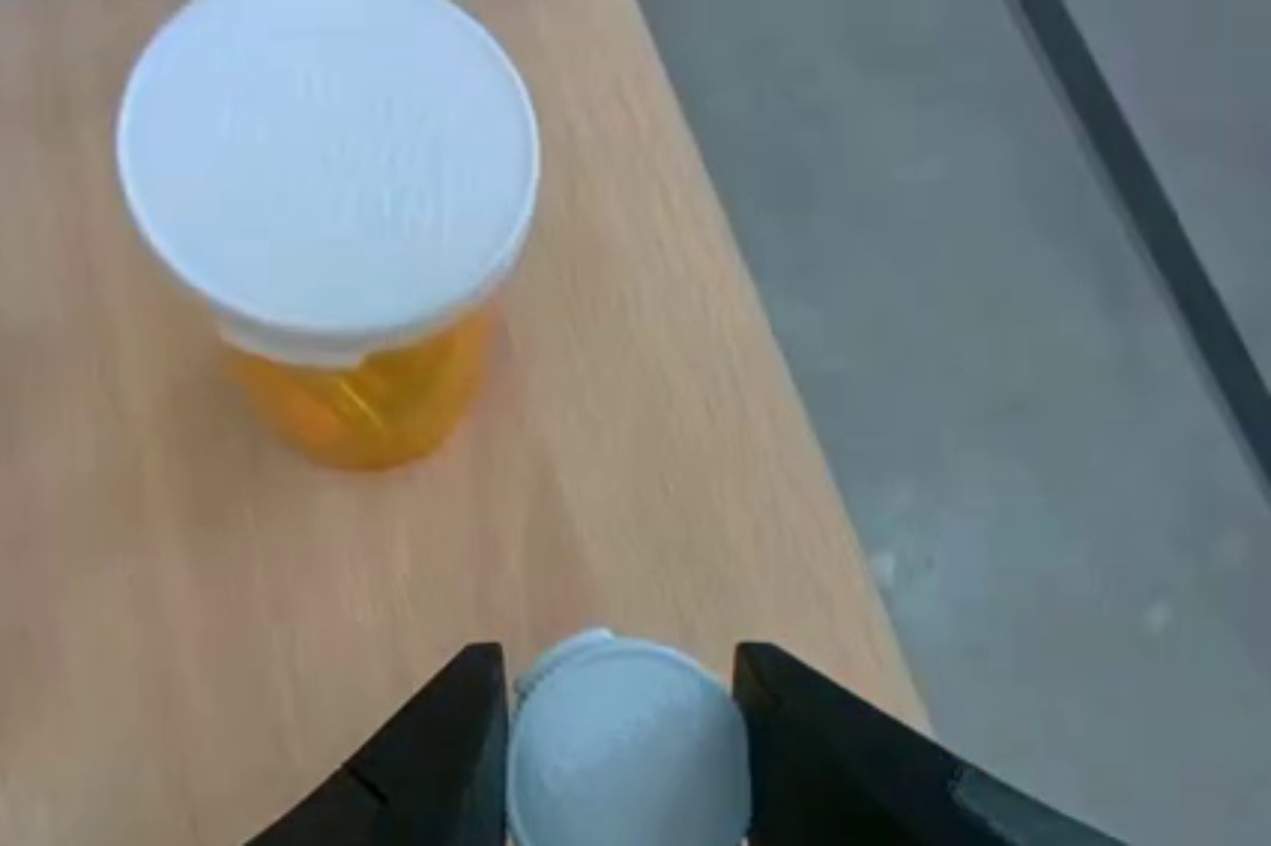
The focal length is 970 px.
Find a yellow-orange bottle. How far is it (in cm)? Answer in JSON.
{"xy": [336, 258], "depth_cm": 10.1}
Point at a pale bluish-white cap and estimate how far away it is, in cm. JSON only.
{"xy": [626, 769], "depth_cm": 9.6}
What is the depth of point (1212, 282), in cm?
137.3
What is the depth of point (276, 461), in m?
0.16
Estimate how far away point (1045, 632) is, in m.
1.22
